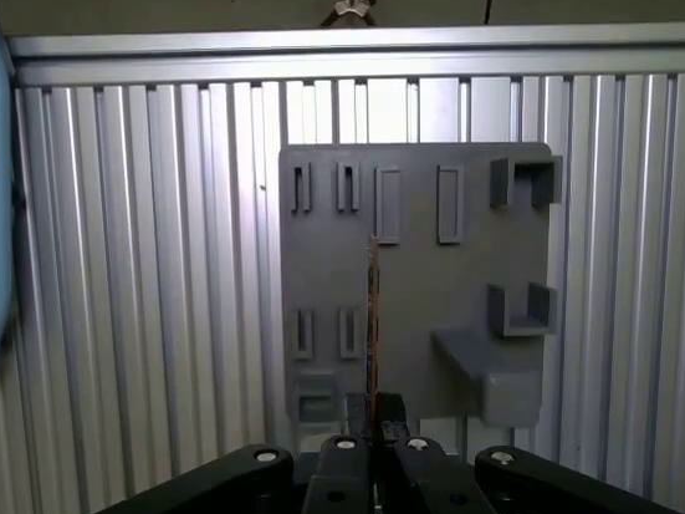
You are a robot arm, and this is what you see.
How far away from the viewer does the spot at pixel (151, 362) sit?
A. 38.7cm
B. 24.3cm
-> A
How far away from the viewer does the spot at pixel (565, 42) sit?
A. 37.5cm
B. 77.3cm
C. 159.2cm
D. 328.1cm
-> A
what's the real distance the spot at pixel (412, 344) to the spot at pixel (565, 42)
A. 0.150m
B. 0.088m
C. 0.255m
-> C
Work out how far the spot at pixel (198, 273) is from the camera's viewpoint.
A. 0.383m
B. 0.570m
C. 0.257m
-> A
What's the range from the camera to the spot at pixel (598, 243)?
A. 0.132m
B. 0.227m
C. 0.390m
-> C
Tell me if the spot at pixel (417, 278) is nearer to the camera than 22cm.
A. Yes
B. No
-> B
